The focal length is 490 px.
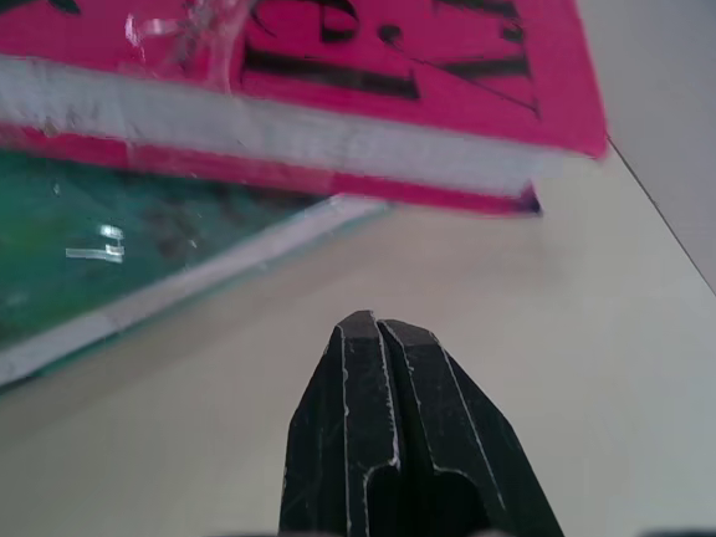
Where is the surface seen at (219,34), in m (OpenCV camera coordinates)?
(-0.029, -0.049, 0.102)

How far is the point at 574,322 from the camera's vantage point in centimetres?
18.4

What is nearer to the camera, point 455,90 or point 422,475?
point 422,475

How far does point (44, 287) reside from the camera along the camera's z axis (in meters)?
0.109

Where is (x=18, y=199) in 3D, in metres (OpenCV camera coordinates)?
(-0.081, -0.016, 0.113)

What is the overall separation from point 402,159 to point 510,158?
0.026 m

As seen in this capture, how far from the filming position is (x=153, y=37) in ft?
0.324

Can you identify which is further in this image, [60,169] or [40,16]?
[60,169]

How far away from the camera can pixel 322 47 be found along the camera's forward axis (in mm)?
109

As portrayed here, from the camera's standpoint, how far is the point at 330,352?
0.077m

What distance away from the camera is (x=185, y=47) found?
0.327ft

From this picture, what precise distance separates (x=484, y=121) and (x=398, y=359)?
0.065 metres

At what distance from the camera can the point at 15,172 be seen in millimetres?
114

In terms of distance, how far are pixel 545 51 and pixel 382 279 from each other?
0.079 m

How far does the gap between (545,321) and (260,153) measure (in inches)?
4.74

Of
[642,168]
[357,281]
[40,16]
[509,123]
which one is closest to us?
[40,16]

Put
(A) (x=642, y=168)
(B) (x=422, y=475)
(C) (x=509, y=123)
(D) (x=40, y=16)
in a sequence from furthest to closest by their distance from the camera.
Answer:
(A) (x=642, y=168), (C) (x=509, y=123), (D) (x=40, y=16), (B) (x=422, y=475)

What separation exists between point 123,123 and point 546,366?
151mm

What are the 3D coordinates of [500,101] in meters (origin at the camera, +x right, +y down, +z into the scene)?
(0.033, -0.039, 0.116)

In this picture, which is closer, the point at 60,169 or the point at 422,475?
the point at 422,475

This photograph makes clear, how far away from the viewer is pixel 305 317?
0.150 m

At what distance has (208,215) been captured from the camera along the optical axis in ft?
0.416
